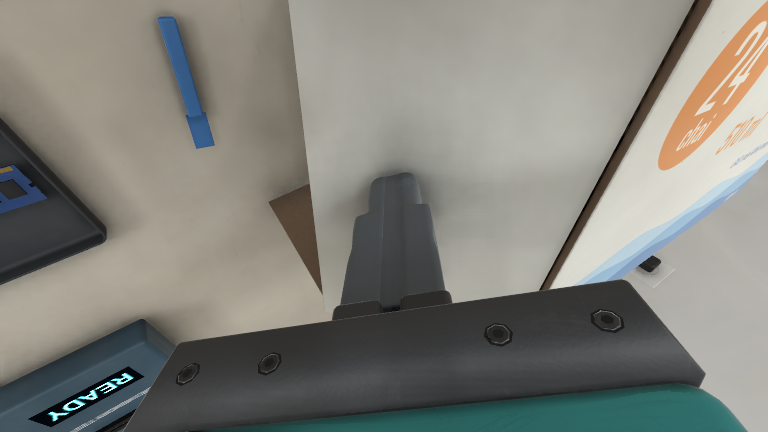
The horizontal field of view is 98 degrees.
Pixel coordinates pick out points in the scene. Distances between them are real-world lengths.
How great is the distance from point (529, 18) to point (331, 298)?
179mm

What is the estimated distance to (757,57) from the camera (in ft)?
0.452

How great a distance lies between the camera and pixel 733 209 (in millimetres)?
827

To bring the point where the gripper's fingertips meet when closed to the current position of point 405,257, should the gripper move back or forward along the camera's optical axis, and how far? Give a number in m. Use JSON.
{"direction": "back", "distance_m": 0.058}

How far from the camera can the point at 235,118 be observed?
0.954 ft

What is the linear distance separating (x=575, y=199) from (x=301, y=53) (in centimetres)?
12.3

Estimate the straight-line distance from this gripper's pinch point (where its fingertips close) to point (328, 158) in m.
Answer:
0.037

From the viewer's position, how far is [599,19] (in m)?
0.100

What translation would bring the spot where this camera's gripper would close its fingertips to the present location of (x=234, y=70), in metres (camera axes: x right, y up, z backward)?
(-0.128, 0.111, -0.116)

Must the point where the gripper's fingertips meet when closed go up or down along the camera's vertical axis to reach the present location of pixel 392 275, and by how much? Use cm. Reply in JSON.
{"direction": "down", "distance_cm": 2.3}

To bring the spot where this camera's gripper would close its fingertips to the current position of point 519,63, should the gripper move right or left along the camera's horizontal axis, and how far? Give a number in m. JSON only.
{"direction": "right", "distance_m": 0.039}

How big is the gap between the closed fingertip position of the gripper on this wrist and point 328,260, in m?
0.064

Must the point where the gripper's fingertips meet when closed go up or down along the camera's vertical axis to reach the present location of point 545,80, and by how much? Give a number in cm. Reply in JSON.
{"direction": "up", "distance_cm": 3.9}

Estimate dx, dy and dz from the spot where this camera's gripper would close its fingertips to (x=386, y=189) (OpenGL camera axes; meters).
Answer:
(-0.006, 0.004, 0.018)

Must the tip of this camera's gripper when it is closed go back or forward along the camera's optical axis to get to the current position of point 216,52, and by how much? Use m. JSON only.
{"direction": "forward", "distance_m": 0.103}

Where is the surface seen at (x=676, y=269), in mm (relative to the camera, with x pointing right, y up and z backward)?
(635, -116, -722)

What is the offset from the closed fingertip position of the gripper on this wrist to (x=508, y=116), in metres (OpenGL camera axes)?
(0.039, 0.030, 0.031)

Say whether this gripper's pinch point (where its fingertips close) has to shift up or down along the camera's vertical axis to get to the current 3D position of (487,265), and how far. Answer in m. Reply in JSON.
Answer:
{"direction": "down", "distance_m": 0.032}

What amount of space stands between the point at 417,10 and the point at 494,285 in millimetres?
135

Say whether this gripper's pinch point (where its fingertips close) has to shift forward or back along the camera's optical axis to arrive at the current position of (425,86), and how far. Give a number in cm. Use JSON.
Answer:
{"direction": "back", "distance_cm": 3.2}
